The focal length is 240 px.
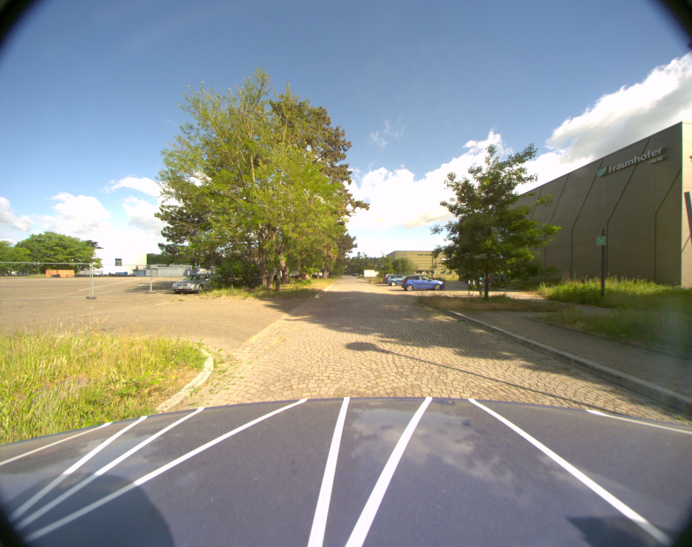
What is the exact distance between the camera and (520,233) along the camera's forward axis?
11.0m

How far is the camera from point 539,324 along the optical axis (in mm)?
7293

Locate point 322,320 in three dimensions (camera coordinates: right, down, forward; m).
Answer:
(-0.89, 1.58, 8.69)

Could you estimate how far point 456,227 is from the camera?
1228 cm

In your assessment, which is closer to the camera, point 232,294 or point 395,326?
point 395,326

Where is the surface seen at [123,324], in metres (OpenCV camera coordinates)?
(-7.24, 1.55, 7.87)

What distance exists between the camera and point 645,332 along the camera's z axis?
5147 mm

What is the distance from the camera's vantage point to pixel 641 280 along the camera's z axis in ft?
47.1

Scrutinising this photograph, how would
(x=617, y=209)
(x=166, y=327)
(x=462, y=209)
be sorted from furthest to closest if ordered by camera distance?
(x=617, y=209) → (x=462, y=209) → (x=166, y=327)

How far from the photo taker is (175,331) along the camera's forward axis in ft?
22.8

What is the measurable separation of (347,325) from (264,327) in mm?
2649

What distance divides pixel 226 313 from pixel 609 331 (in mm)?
11634

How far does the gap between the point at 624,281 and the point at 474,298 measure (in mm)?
9472

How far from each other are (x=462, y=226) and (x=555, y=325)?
18.7ft

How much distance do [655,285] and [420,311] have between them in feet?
53.6

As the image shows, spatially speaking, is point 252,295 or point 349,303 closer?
point 349,303

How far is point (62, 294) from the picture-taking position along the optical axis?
17.0m

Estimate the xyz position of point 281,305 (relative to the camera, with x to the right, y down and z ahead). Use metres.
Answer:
(-3.46, 1.53, 12.71)

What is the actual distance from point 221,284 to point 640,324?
1903 cm

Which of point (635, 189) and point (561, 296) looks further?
point (635, 189)

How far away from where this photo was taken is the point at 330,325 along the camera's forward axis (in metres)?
7.75

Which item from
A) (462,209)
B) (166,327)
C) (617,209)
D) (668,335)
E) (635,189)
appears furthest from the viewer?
(617,209)

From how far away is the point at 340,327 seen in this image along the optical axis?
7406mm
